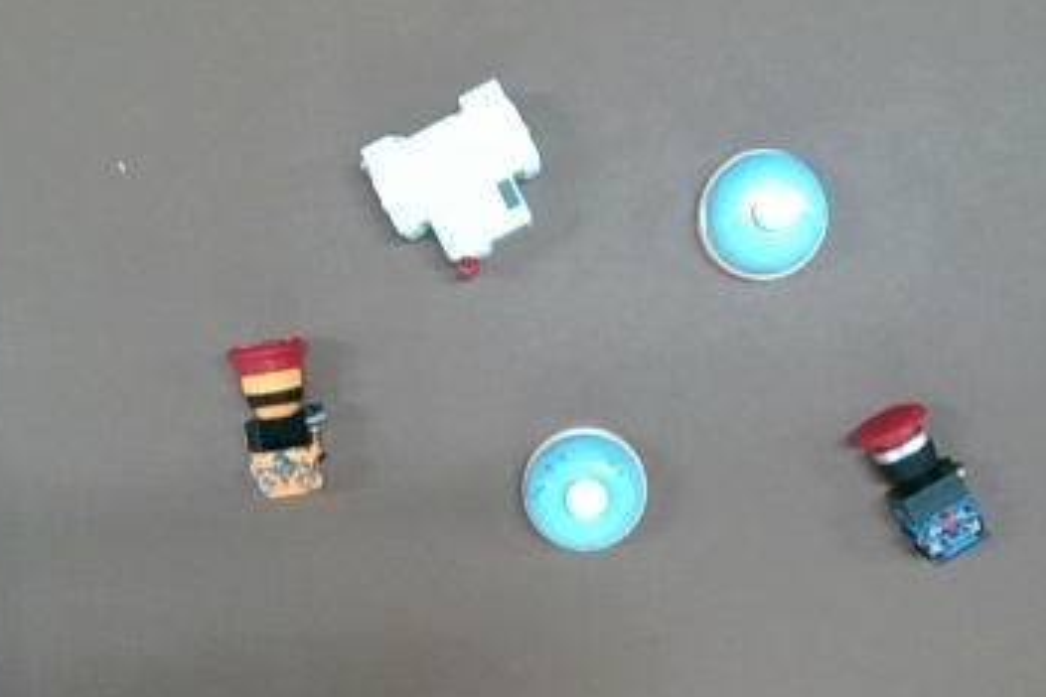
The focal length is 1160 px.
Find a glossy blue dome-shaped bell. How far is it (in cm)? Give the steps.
Position in the image: (764, 201)
Opposite edges: (764, 150), (764, 278)
Span in the image = 278 - 150 = 128 px
Physical span ≈ 6.1 cm
Depth = focal length × physical span / span in the image = 1160 × 6.1 / 128 = 55.3 cm
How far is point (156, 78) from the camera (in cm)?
56.6
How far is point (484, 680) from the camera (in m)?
0.617
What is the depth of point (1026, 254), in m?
0.585
